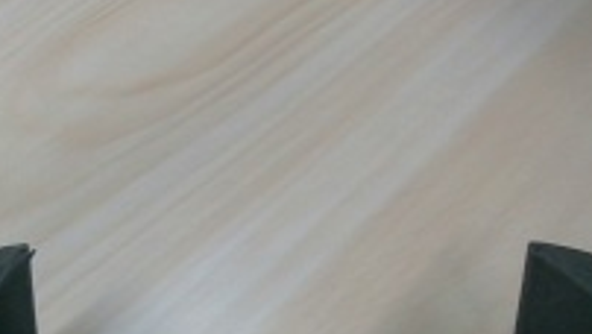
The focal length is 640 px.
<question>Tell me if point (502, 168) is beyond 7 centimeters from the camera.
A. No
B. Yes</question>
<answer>B. Yes</answer>
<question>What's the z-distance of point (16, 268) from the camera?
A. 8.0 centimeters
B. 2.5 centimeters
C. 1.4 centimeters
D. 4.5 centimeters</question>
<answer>A. 8.0 centimeters</answer>
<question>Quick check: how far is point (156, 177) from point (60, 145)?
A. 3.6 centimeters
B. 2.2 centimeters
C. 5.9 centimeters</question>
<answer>B. 2.2 centimeters</answer>
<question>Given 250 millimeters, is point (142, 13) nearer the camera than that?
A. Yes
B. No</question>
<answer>A. Yes</answer>
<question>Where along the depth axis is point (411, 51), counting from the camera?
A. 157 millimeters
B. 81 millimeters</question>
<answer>A. 157 millimeters</answer>
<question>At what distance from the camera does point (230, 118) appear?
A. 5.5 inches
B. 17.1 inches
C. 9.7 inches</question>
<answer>A. 5.5 inches</answer>
